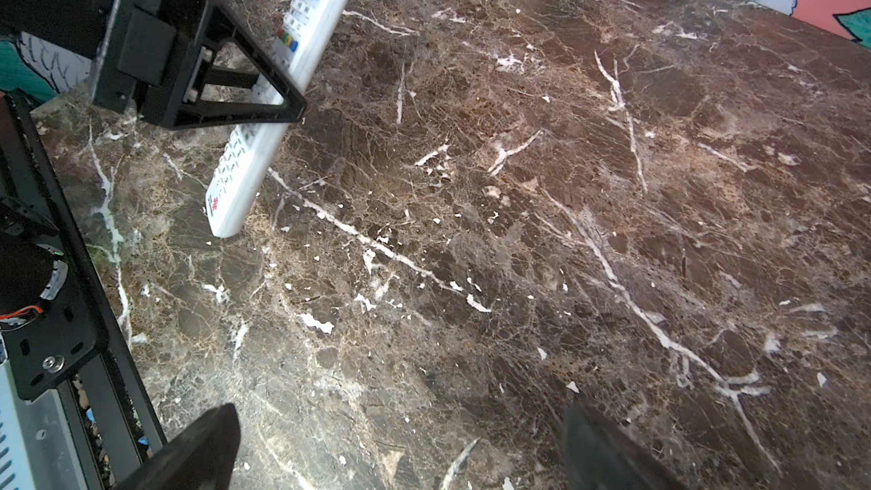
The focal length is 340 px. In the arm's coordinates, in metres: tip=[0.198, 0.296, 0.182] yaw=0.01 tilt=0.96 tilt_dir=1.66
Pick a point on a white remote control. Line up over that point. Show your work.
White remote control: at (313, 14)
Going straight down, the gripper lands at: (419, 425)
Gap right in the picture ~ -0.049 m
Gap up in the picture ~ 0.203 m
Picture right, in the arm's axes = (cos(yaw), sin(yaw)) = (cos(0.01), sin(0.01)) = (1.000, 0.010)
Picture up, in the arm's axes = (-sin(yaw), cos(yaw)) = (-0.010, 1.000)
Move = gap right * picture right + gap up * picture up = -0.049 * (1.000, 0.010) + 0.203 * (-0.010, 1.000) = (-0.051, 0.203) m
Goal = tip + move = (0.198, 0.296) + (-0.051, 0.203) = (0.147, 0.499) m
Distance to move = sqrt((-0.051)**2 + 0.203**2) = 0.209 m
Already lined up (within 0.02 m)? 0.209 >= 0.02, so no
